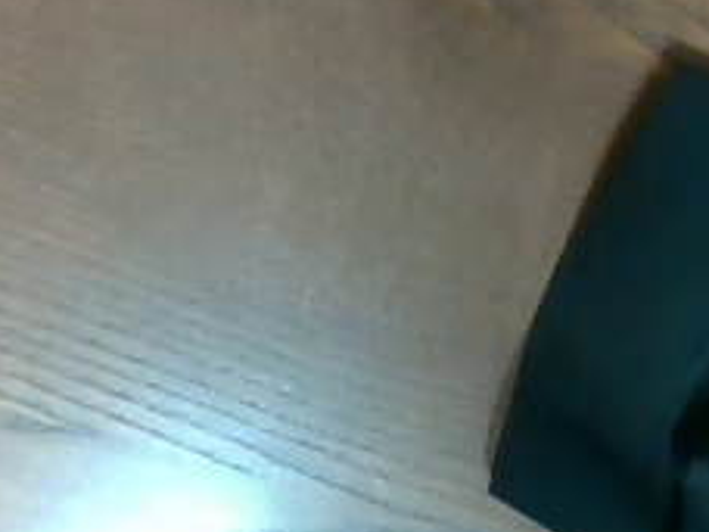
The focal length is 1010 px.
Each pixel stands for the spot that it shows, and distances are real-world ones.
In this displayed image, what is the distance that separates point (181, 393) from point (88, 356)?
0.033 m

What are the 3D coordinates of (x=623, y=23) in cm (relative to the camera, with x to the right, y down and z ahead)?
(9.7, -8.7, 35.8)

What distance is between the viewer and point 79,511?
14.35 inches

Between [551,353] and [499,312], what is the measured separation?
2.4 cm

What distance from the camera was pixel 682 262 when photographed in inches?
13.55

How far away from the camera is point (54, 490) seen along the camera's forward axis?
36.4cm

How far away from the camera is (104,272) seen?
1.186 ft

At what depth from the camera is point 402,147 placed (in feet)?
1.180

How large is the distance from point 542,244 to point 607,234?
2.4 centimetres

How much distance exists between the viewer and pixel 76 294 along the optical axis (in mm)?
362

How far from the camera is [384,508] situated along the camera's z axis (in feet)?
1.195

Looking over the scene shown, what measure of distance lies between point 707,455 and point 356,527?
0.128m

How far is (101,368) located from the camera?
363mm

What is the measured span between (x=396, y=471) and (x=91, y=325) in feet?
0.377

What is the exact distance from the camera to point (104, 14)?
358mm

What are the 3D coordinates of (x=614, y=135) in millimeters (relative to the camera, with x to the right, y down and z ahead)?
(94, -47, 359)

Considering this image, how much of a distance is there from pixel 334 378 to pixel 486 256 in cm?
6.9

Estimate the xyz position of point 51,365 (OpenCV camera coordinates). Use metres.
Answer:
(-0.099, 0.034, 0.362)
